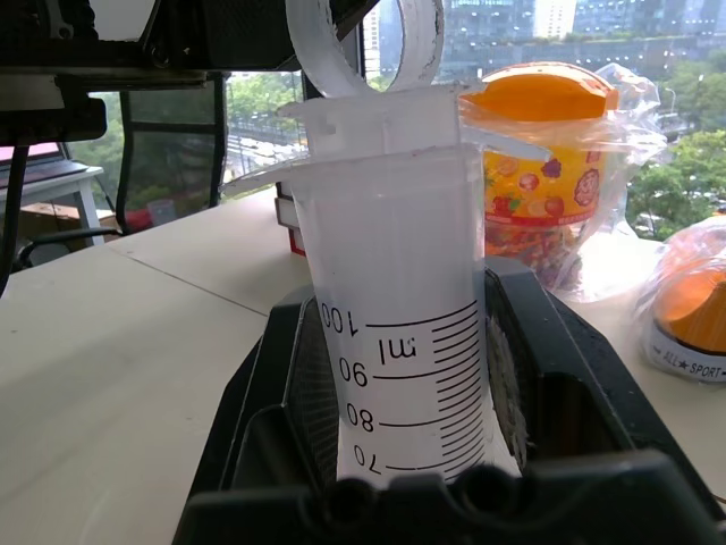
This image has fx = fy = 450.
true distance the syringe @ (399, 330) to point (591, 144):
0.386 metres.
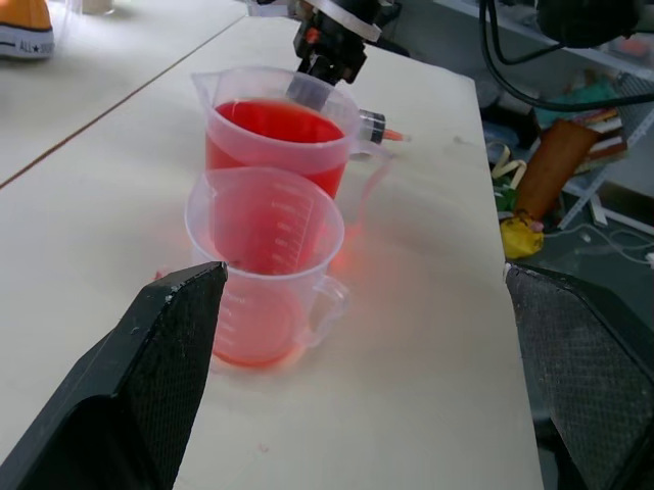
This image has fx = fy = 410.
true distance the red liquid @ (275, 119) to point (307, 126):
0.022 metres.
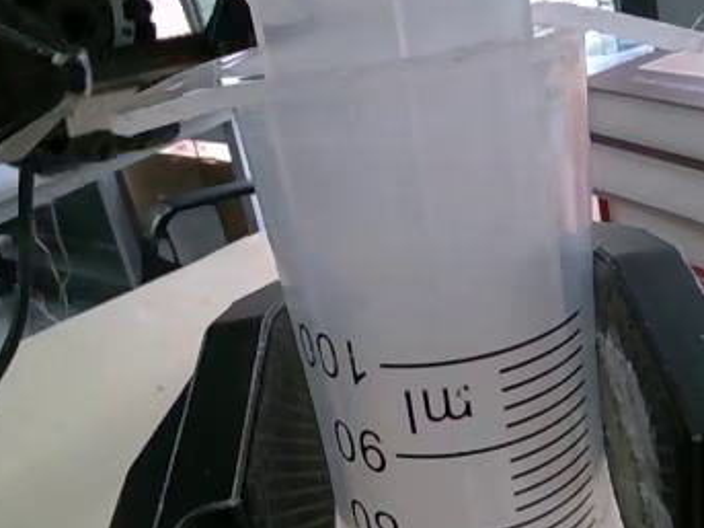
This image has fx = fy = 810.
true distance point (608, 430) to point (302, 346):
0.034 metres.
